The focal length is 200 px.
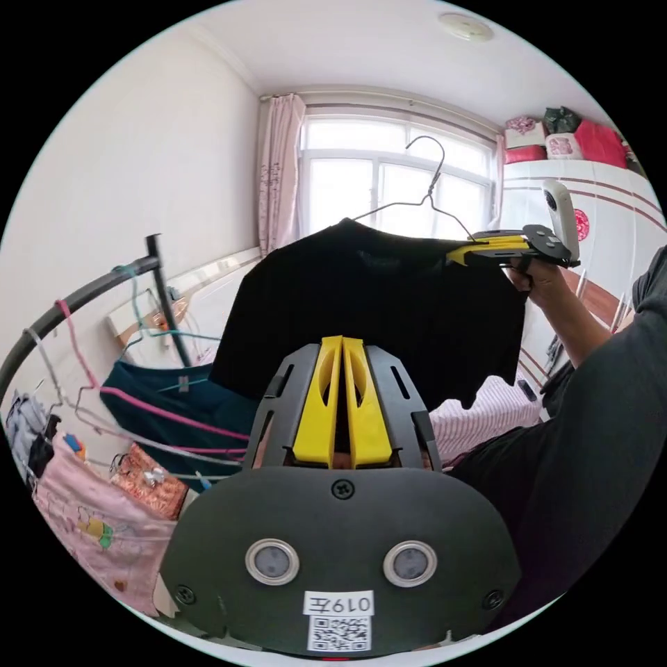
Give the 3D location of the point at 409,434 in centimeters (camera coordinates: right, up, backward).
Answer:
(2.8, -3.6, -6.6)

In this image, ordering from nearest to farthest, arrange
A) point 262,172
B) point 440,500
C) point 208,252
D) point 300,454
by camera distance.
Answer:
point 440,500, point 300,454, point 208,252, point 262,172

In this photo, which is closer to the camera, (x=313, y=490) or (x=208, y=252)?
(x=313, y=490)

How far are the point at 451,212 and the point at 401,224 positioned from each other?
2.868 ft

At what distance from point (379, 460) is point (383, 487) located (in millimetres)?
14

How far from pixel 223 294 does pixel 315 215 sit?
1.899 meters

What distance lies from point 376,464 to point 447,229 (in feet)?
12.201

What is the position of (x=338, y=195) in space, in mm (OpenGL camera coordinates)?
(25, 2113, -2437)

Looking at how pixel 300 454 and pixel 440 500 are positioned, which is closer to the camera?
pixel 440 500

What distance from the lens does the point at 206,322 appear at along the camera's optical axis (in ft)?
4.310

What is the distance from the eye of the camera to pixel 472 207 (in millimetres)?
2347

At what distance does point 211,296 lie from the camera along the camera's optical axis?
1.371 m

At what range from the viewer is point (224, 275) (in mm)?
1525

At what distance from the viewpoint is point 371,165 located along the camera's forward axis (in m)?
2.232

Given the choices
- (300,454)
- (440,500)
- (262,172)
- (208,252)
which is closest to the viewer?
(440,500)

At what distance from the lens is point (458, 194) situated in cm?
227.5

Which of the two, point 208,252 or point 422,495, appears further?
point 208,252

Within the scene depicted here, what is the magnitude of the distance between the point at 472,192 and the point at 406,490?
3972 millimetres

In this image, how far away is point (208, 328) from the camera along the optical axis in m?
1.338

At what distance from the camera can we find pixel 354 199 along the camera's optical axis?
2.456 m

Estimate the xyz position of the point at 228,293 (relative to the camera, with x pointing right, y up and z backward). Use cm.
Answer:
(-99.0, 41.9, -161.1)

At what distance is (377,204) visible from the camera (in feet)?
8.047

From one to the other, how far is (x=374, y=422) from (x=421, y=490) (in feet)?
0.105
